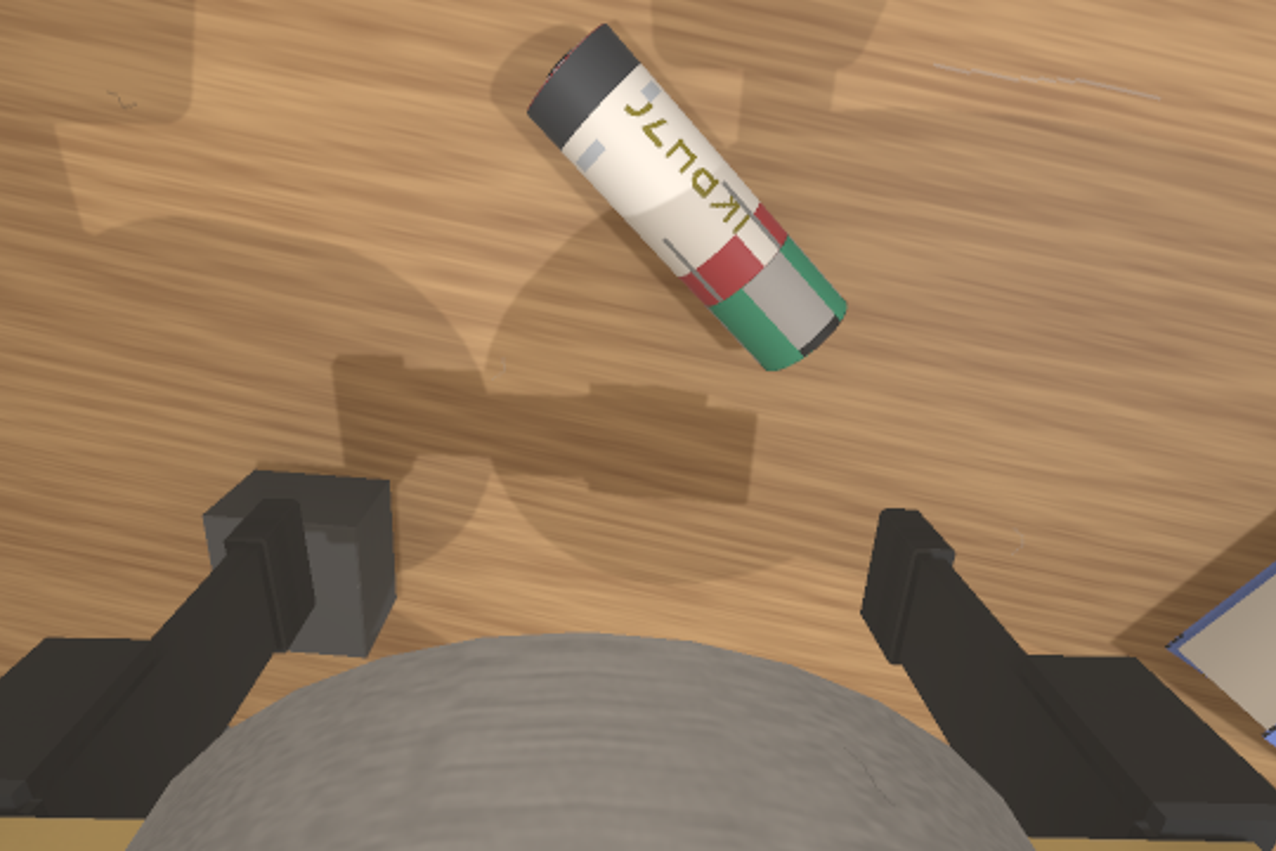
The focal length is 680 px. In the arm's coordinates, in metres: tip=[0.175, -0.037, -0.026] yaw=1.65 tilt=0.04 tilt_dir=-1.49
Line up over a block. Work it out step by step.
Block: at (336, 551)
Where the gripper would land: (596, 464)
Error right in the image ≈ -0.057 m
Error up in the image ≈ -0.013 m
Image right, in the arm's axes = (cos(yaw), sin(yaw)) = (cos(1.65), sin(1.65)) = (-0.079, 0.997)
Image up, in the arm's axes = (-sin(yaw), cos(yaw)) = (-0.997, -0.079)
Move = error right * image right + error up * image up = -0.057 * (-0.079, 0.997) + (-0.013) * (-0.997, -0.079) = (0.017, -0.056) m
Goal = tip + move = (0.175, -0.037) + (0.017, -0.056) = (0.192, -0.093) m
Length of the move = sqrt(0.017^2 + (-0.056)^2) = 0.059 m
Lined up before the move (within 0.02 m)? 0.059 >= 0.02, so no
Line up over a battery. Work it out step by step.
Battery: at (686, 202)
Where the gripper would land: (596, 464)
Error right in the image ≈ 0.016 m
Error up in the image ≈ 0.063 m
Image right, in the arm's axes = (cos(yaw), sin(yaw)) = (cos(1.65), sin(1.65)) = (-0.079, 0.997)
Image up, in the arm's axes = (-sin(yaw), cos(yaw)) = (-0.997, -0.079)
Move = error right * image right + error up * image up = 0.016 * (-0.079, 0.997) + 0.063 * (-0.997, -0.079) = (-0.064, 0.011) m
Goal = tip + move = (0.175, -0.037) + (-0.064, 0.011) = (0.111, -0.026) m
Length of the move = sqrt((-0.064)^2 + 0.011^2) = 0.065 m
Lined up before the move (within 0.02 m)? 0.065 >= 0.02, so no
